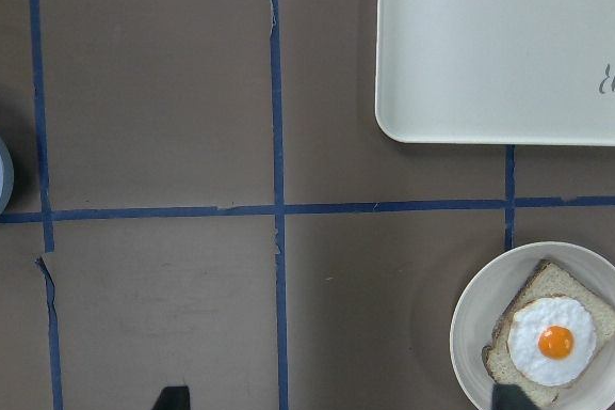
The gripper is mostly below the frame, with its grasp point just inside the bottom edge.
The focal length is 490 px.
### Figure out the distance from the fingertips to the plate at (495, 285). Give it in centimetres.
40.5

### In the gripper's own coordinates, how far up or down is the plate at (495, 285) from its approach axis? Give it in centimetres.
down by 5.0

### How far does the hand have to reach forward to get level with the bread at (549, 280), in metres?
0.341

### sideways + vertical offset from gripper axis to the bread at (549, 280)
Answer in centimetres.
right by 24.0, down by 4.1

